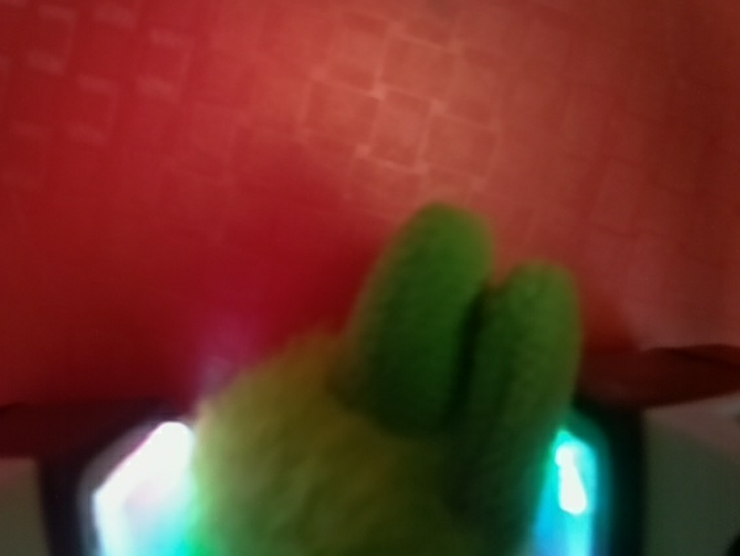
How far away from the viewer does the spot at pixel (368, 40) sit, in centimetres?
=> The depth is 5.8 centimetres.
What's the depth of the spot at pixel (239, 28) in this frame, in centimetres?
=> 5.8 centimetres from the camera.
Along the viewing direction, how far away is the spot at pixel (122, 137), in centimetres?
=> I'd estimate 5.6 centimetres.
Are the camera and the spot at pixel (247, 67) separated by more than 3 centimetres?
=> yes
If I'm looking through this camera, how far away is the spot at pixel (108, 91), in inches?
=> The spot at pixel (108, 91) sits about 2.2 inches away.
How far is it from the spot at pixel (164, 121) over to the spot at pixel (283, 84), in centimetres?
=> Close to 1.7 centimetres.
